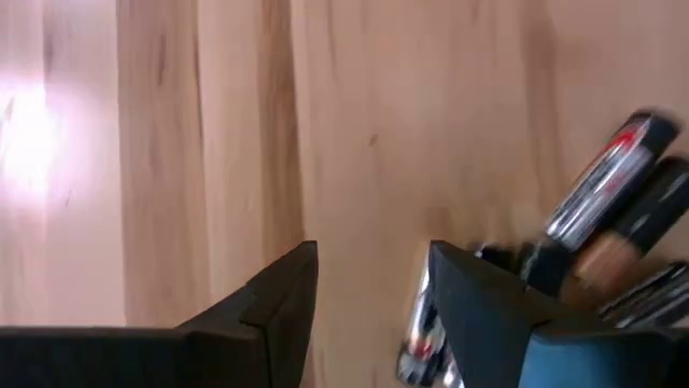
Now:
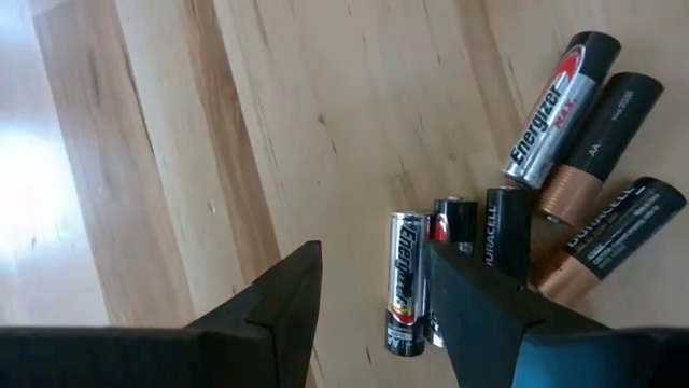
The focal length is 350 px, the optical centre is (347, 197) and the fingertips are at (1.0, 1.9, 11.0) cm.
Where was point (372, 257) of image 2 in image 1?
[397, 285]
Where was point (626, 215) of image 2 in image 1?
[659, 293]
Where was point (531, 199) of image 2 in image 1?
[566, 260]
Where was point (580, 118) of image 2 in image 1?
[628, 191]
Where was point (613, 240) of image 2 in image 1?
[644, 315]
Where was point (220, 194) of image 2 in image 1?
[258, 195]
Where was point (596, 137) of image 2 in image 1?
[644, 210]
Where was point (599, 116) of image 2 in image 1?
[648, 193]
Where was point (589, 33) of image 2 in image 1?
[651, 113]
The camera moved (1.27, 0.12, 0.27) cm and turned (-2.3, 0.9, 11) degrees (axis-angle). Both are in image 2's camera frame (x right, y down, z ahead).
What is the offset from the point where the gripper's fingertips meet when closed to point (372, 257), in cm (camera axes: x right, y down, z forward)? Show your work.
Same point in image 1: (397, 285)
Lens distortion: small
With the camera's turn undone = (397, 285) rotated by (2.3, -0.9, -11) degrees = (405, 260)
Parallax in x = 405 − 372 = 33 px
Pixels from centre = 405 − 347 = 58 px
Depth = (focal length × move right − pixels from centre × move ahead) / parallax = (350 × 1.27 − 58 × 0.27) / 33 = (444.5 − 15.66) / 33 = 428.84 / 33 = 13.0 cm
Right of the camera = (x − centre x) × depth / focal length = (372 − 347) × 13.0 / 350 = 0.9 cm
Down from the camera = (y − centre y) × depth / focal length = (257 − 197) × 13.0 / 350 = 2.2 cm
From the fingertips = (right, down, depth) − fingertips = (0.9, 2.2, 13.0) − (1.0, 1.9, 11.0) = (-0.1, 0.3, 2.0) cm
If I closed now, would that point be between the fingertips? no
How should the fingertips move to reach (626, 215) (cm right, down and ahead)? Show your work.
Same point in image 1: (659, 293)
Lens distortion: small
With the camera's turn undone = (659, 293) rotated by (2.3, -0.9, -11) degrees = (658, 218)
Parallax in x = 658 − 626 = 32 px
Pixels from centre = 658 − 347 = 311 px
Depth = (focal length × move right − pixels from centre × move ahead) / parallax = (350 × 1.27 − 311 × 0.27) / 32 = (444.5 − 83.97) / 32 = 360.53 / 32 = 11.3 cm
Right of the camera ≈ 9.2 cm
Down from the camera ≈ 0.6 cm
From the fingertips = (right, down, depth) − fingertips = (9.2, 0.6, 11.3) − (1.0, 1.9, 11.0) = (8.2, -1.3, 0.3) cm
If I closed now, would that point be between the fingertips? no
